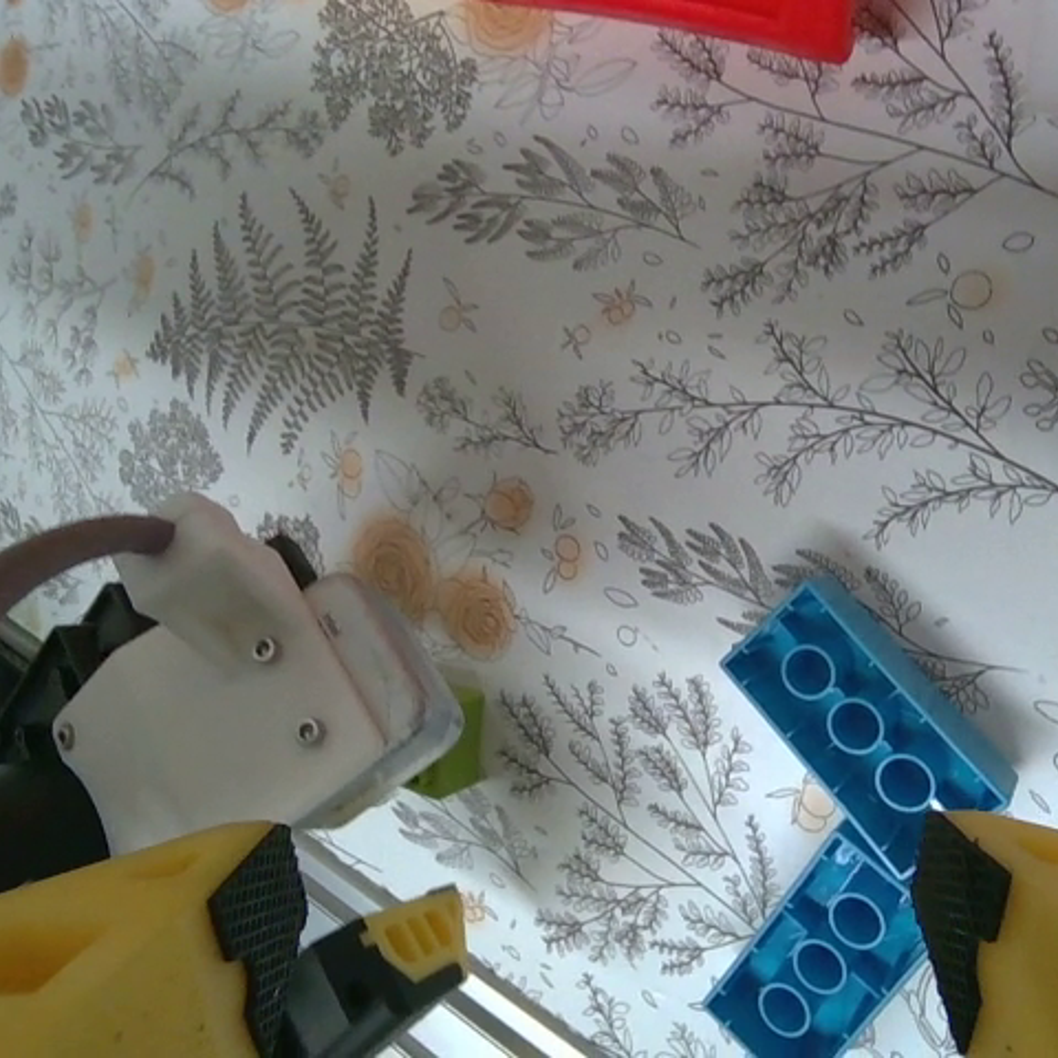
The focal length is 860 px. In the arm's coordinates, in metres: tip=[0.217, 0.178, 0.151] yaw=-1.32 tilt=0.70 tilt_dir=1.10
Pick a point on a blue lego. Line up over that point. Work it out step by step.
Blue lego: pixel (838, 948)
Where the gripper would land: (886, 679)
Offset right in the image: about -0.012 m
Offset up in the image: about -0.064 m
Image right, in the arm's axes = (cos(yaw), sin(yaw)) = (cos(-1.32), sin(-1.32)) = (0.248, -0.969)
Image up, in the arm's axes = (-sin(yaw), cos(yaw)) = (0.969, 0.248)
Move = offset right * image right + offset up * image up = -0.012 * (0.248, -0.969) + (-0.064) * (0.969, 0.248) = (-0.065, -0.004) m
Goal = tip + move = (0.217, 0.178) + (-0.065, -0.004) = (0.152, 0.174) m
Distance to move = sqrt((-0.065)^2 + (-0.004)^2) = 0.065 m
Lined up to begin with (within 0.02 m)? 0.065 >= 0.02, so no
